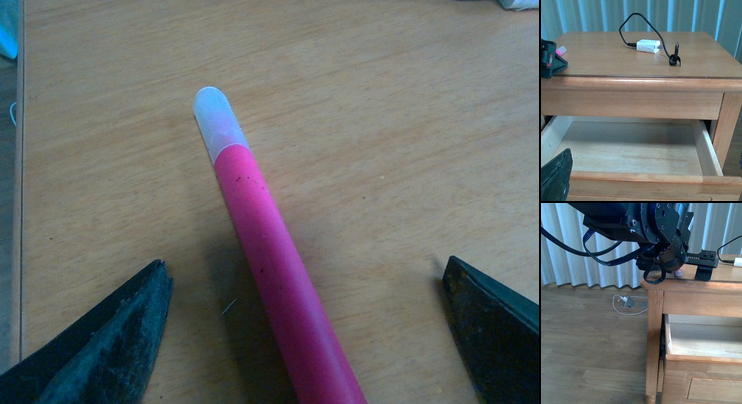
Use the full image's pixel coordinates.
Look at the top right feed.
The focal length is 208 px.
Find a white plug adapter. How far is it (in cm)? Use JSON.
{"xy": [647, 46], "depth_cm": 47.5}
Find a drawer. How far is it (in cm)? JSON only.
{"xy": [605, 180], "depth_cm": 29.0}
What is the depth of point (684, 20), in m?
1.339
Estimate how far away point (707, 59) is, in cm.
43.2
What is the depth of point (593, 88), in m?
0.368
